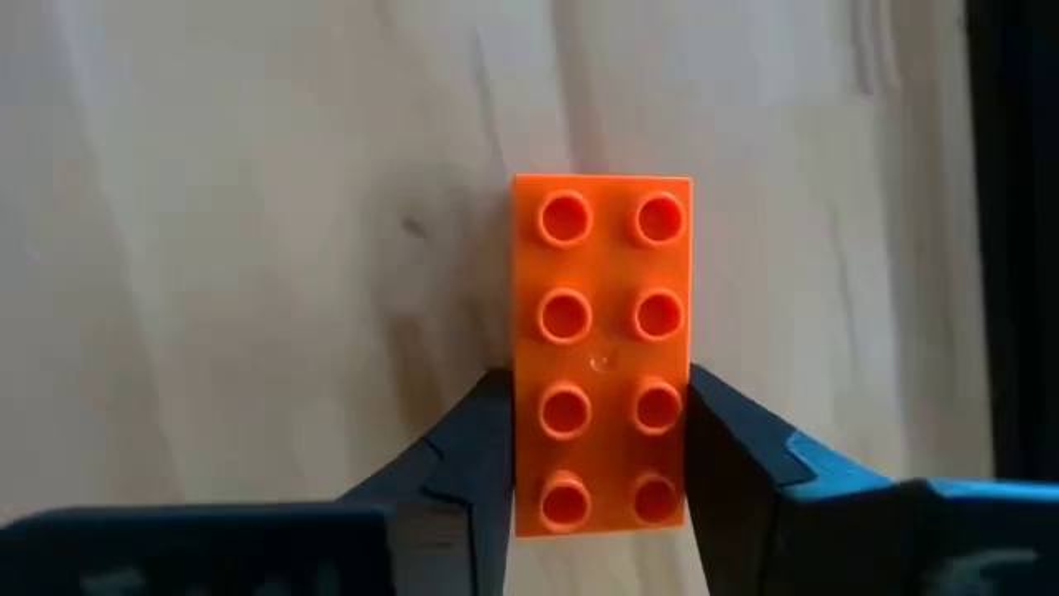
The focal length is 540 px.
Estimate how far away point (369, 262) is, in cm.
11.1
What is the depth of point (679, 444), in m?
0.093
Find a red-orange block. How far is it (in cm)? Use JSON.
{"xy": [601, 245], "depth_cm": 9.1}
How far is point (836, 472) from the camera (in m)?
0.064
